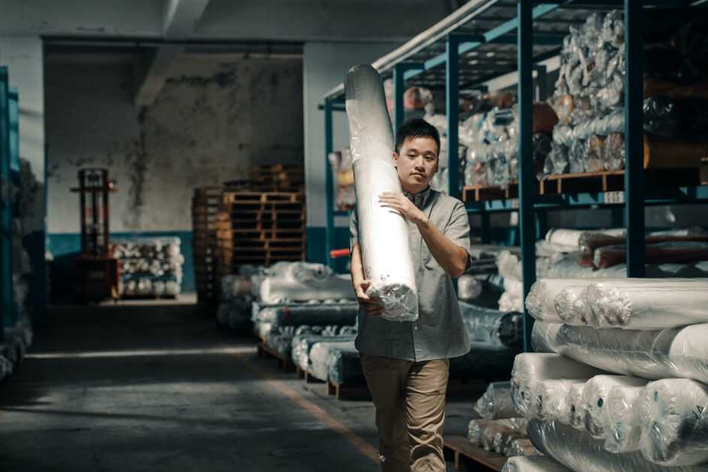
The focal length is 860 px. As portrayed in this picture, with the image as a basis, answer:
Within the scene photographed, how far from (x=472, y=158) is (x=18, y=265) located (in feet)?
21.0

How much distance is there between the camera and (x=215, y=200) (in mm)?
18089

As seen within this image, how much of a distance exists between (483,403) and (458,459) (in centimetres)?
38

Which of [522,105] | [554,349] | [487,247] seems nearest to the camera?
[554,349]

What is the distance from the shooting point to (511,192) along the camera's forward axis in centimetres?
661

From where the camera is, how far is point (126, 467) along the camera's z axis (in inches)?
200

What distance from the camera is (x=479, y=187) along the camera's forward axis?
23.3 feet

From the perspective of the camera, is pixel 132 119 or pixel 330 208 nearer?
pixel 330 208

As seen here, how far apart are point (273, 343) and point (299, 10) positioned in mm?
6900

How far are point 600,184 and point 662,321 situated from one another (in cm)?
243

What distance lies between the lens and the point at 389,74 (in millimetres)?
11487

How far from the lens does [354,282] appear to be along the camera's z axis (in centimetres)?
340

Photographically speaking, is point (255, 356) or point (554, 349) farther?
point (255, 356)

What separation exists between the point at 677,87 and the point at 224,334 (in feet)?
28.5

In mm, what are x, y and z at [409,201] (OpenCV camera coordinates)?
(207, -128, 3202)

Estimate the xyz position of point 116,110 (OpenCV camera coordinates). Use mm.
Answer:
(-5676, -3015, 20525)

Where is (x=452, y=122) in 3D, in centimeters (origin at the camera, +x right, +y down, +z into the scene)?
(81, -94, 710)

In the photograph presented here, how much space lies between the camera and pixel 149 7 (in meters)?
13.5

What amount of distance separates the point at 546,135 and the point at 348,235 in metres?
7.20

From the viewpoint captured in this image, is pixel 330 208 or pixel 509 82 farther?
pixel 330 208

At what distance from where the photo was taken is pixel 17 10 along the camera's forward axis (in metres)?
13.2

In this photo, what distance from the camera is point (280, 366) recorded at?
9.20 meters

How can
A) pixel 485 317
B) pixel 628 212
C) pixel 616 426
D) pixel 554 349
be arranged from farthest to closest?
1. pixel 485 317
2. pixel 628 212
3. pixel 554 349
4. pixel 616 426
